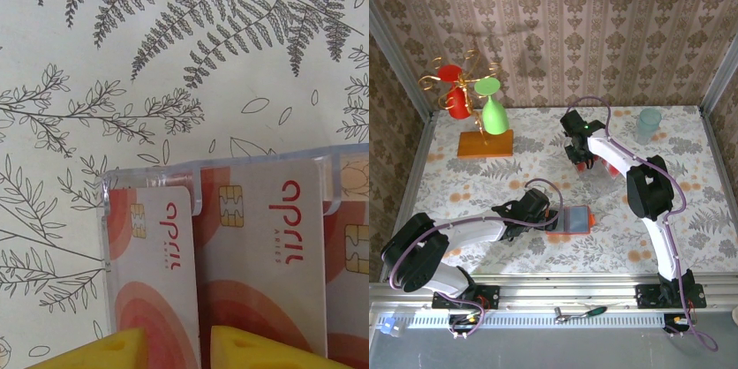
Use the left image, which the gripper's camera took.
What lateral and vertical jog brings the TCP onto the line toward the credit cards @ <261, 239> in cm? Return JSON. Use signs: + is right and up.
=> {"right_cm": 2.1, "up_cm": 2.9}
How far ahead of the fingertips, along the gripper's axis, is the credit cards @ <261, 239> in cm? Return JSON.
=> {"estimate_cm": 0.6}
